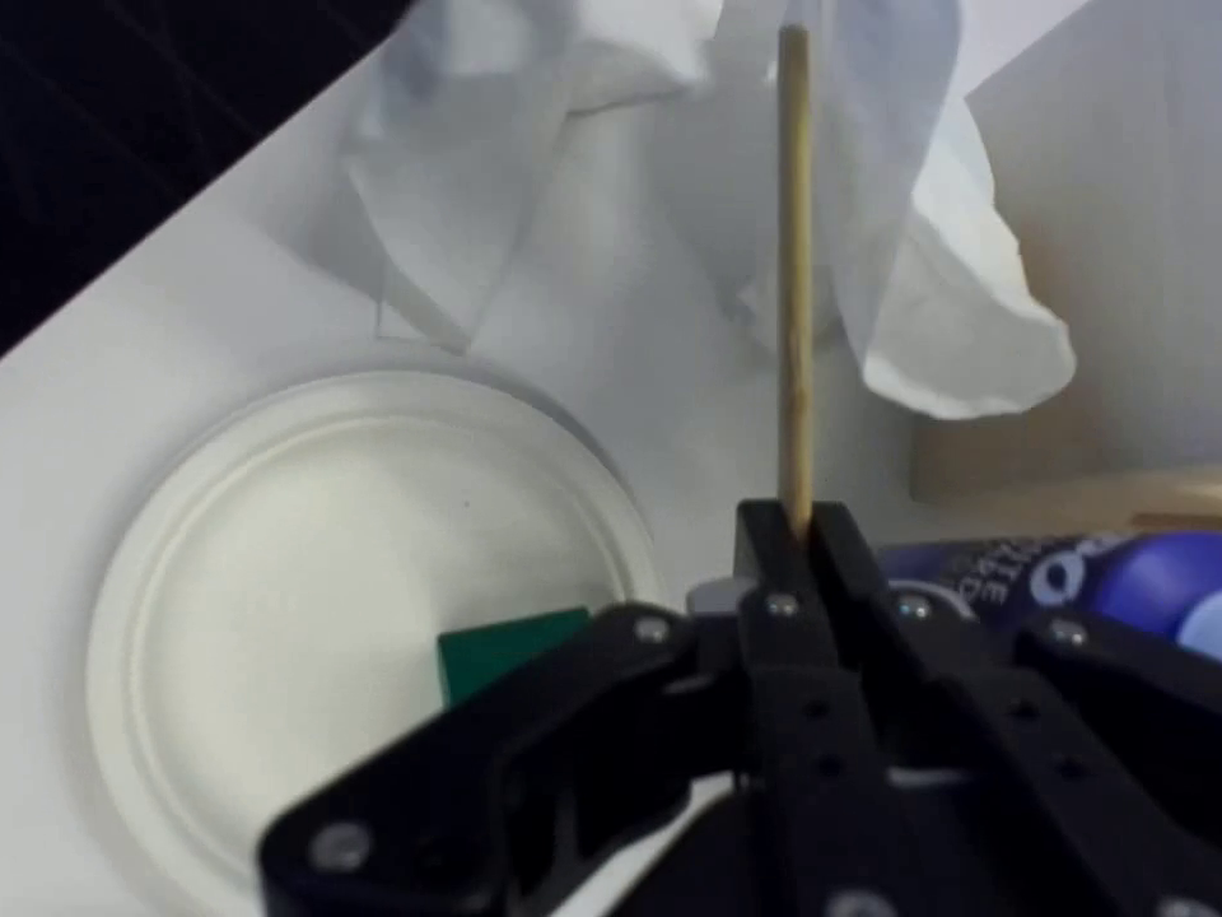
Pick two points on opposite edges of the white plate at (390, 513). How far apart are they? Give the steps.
Actual size ~ 15.1 cm
Opposite edges: (102, 775), (554, 423)
Size in pixels = sqrt((554 - 102)**2 + (775 - 423)**2) = 573 px
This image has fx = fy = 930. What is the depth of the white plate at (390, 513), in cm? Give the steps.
Depth = focal length * actual size / size in pixels = 930 * 15.1 / 573 = 24.5 cm
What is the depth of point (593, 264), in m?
0.303
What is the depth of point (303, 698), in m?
0.259
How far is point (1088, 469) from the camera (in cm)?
25.3
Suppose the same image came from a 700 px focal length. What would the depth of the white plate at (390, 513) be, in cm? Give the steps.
Depth = focal length * actual size / size in pixels = 700 * 15.1 / 573 = 18.4 cm
